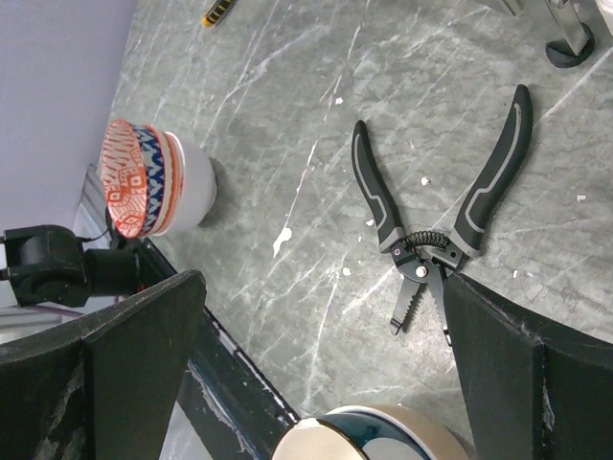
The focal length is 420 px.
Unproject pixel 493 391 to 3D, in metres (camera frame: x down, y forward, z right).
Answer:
(0.040, 0.098, 0.046)

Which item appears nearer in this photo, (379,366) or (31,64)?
(379,366)

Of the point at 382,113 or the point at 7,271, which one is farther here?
the point at 7,271

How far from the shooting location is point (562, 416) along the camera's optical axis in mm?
67

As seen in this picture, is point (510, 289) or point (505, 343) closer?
point (505, 343)

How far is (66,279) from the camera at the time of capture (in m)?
0.49

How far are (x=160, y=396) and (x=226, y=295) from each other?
1.094 feet

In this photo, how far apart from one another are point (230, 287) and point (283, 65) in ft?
0.75

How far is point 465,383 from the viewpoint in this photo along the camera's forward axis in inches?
4.76

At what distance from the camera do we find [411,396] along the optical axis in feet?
0.92

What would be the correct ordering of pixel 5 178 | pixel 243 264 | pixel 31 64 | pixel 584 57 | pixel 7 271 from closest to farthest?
pixel 584 57 → pixel 243 264 → pixel 7 271 → pixel 31 64 → pixel 5 178

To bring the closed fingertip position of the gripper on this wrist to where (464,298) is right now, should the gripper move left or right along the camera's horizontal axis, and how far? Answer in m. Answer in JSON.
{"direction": "right", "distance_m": 0.041}

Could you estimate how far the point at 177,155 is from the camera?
41.7 centimetres

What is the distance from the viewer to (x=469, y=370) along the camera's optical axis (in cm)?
11.6

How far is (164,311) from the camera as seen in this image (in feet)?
0.39

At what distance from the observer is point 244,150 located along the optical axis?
1.442 ft

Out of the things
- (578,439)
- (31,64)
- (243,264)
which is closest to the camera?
(578,439)

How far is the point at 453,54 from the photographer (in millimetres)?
274

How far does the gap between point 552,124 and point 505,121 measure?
0.03 meters

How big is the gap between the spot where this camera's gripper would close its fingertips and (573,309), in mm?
153

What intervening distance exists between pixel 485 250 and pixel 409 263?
0.166 feet

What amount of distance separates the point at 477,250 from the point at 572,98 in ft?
0.33

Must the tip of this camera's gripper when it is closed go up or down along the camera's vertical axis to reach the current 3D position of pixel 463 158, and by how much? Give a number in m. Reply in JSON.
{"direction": "up", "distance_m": 0.065}

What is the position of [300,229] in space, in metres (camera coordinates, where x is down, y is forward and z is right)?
(0.000, 0.371, -0.005)

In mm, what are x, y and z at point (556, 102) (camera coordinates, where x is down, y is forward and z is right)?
(-73, 225, 143)

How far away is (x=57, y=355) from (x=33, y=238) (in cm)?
48.8

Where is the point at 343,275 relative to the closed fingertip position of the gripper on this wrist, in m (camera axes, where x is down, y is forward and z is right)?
(0.018, 0.182, 0.024)
